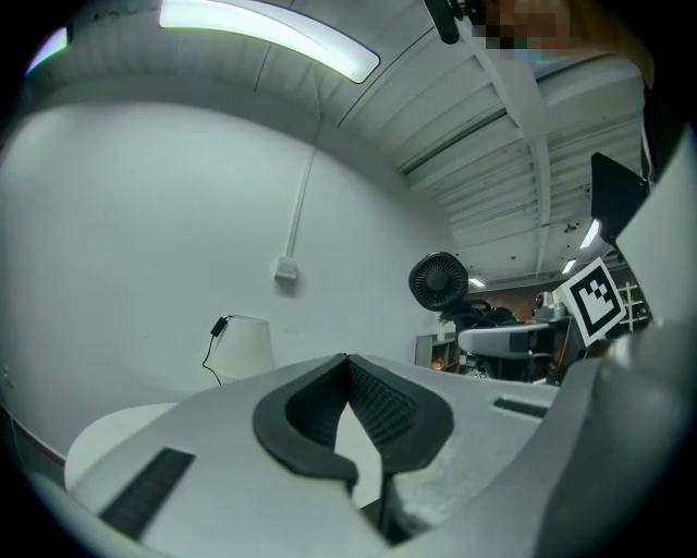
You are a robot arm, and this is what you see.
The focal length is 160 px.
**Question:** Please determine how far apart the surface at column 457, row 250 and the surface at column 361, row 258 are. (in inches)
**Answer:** 124.5 inches

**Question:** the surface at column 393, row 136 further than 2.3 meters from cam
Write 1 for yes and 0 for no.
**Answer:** 0

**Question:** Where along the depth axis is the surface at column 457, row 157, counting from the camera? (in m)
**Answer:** Approximately 1.078 meters.

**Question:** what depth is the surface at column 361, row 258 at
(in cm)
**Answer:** The surface at column 361, row 258 sits about 96.9 centimeters away.

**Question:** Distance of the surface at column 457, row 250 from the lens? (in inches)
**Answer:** Close to 122.9 inches.

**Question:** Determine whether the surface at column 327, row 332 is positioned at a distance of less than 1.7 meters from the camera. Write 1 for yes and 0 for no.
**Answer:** 1

